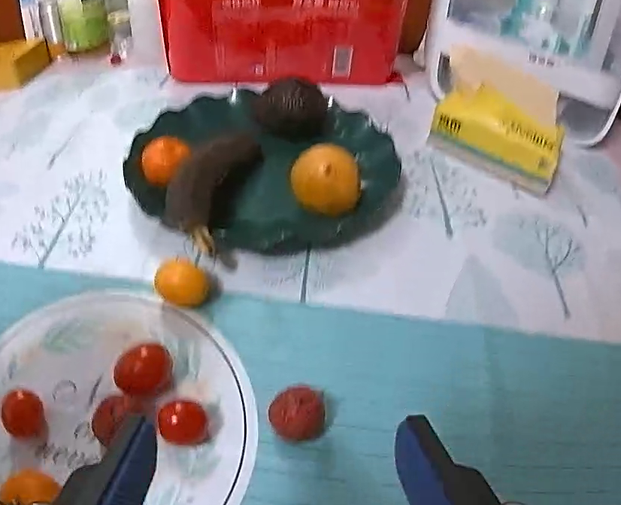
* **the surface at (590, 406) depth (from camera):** 10in.
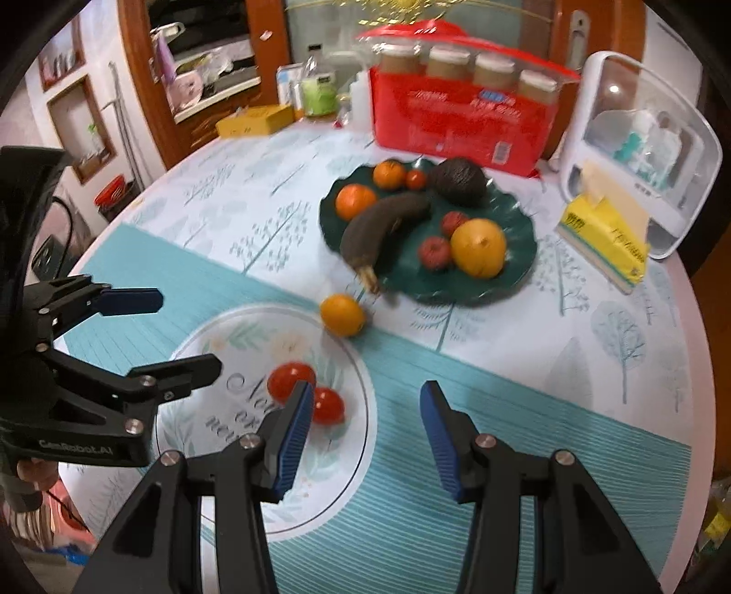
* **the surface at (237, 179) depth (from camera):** 15in.
